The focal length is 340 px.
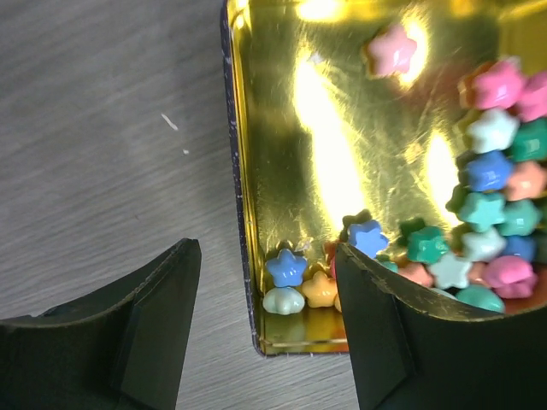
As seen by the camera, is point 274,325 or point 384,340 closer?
point 384,340

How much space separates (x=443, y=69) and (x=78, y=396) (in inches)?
7.82

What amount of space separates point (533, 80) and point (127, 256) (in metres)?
0.243

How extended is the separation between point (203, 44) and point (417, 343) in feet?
0.542

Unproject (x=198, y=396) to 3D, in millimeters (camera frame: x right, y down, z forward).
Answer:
(-55, 140, 244)

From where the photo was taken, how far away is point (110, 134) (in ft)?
0.601

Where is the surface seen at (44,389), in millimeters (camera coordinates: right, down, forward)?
(-36, 29, 53)

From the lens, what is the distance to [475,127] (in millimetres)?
178

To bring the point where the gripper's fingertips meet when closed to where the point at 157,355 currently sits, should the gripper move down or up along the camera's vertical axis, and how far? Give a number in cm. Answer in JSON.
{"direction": "down", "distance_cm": 2.4}

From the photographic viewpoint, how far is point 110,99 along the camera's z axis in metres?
0.178

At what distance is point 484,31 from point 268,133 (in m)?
0.121

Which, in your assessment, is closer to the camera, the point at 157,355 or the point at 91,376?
the point at 91,376

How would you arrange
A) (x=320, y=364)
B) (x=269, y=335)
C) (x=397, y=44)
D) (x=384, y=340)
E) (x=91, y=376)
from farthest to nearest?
1. (x=320, y=364)
2. (x=269, y=335)
3. (x=397, y=44)
4. (x=384, y=340)
5. (x=91, y=376)

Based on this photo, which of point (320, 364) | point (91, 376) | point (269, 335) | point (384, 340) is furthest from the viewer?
point (320, 364)

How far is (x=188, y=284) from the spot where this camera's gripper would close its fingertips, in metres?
0.038

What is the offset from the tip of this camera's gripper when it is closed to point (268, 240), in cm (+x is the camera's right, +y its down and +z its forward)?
(0.0, 0.2, 5.3)

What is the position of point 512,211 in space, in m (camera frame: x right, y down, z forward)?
(0.135, 0.003, 0.188)

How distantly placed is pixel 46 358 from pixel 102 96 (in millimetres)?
161

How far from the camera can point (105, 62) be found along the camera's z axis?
0.563 feet

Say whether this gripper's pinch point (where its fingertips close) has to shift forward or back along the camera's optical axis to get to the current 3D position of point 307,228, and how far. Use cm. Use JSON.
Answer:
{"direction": "forward", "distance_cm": 5.1}

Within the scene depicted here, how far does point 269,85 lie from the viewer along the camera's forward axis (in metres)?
0.177

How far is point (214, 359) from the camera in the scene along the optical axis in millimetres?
234

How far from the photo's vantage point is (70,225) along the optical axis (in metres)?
0.199

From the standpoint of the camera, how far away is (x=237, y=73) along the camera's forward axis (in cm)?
17.3

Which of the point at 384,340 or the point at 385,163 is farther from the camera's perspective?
the point at 385,163

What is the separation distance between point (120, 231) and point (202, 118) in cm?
8.5

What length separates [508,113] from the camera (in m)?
0.175
